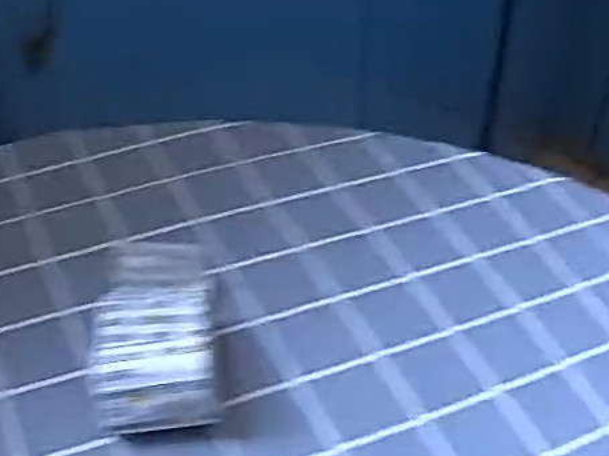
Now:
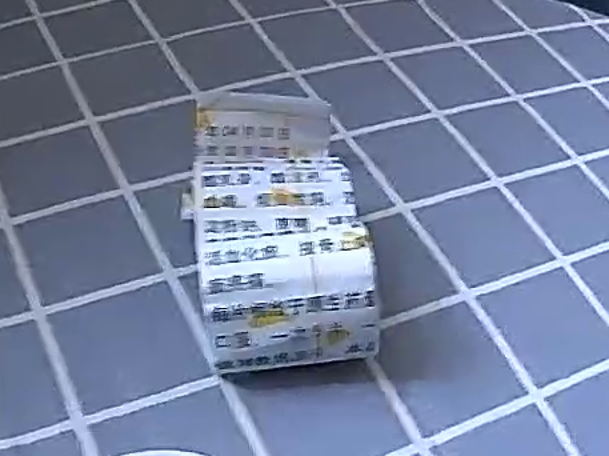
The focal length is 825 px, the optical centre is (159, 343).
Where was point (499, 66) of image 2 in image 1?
[364, 203]
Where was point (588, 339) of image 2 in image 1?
[386, 411]
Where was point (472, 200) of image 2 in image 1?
[317, 312]
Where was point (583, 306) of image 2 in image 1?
[385, 388]
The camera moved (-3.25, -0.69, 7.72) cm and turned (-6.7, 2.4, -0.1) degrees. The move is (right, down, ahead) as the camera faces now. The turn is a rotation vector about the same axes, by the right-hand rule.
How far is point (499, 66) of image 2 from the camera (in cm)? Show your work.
Match in image 1: (364, 203)
Lens distortion: too large to triangulate
Depth ≈ 20.5 cm
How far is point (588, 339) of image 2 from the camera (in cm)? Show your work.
Match in image 1: (386, 411)
Lens distortion: too large to triangulate
Depth ≈ 15.1 cm
